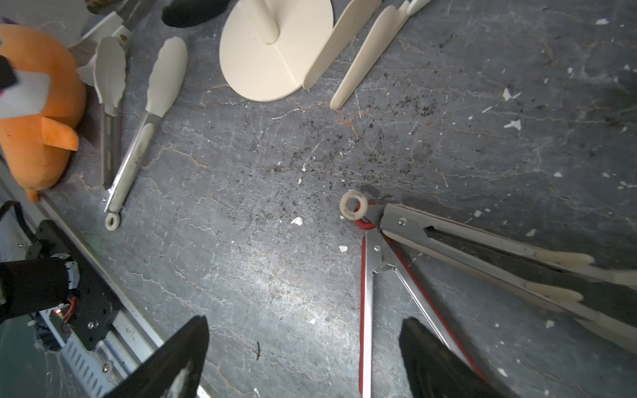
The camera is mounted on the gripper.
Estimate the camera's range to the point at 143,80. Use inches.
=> 12.4 inches.
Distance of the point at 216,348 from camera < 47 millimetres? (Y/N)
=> N.
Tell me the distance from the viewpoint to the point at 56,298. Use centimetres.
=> 28.9 centimetres.
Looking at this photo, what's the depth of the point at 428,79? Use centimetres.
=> 20.1 centimetres.
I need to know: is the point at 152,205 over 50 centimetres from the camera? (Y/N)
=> N.
